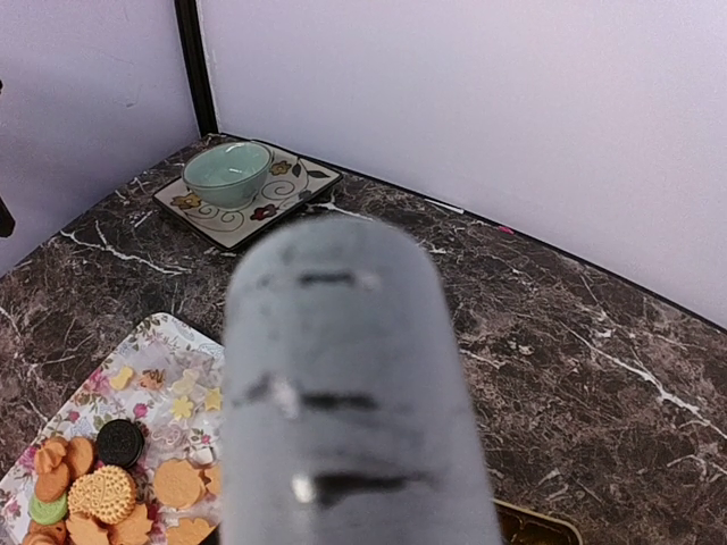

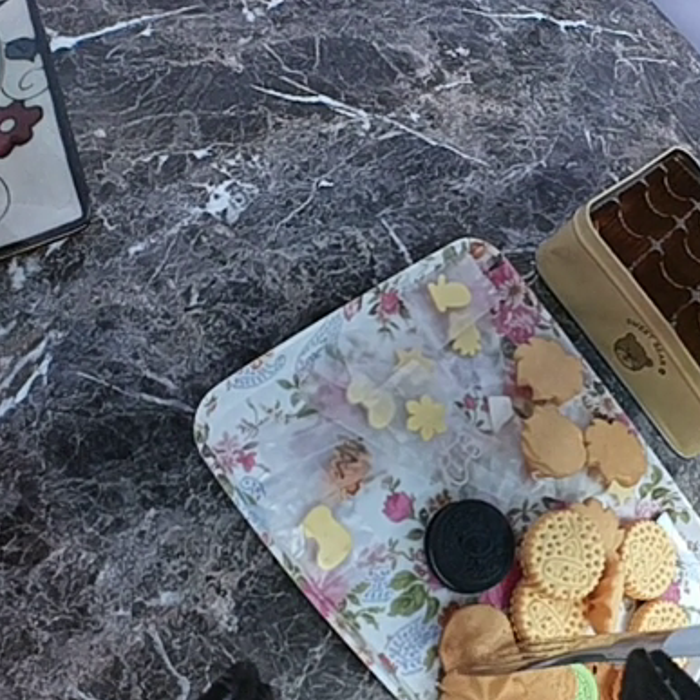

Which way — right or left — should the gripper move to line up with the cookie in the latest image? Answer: right
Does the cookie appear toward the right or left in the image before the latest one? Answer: left
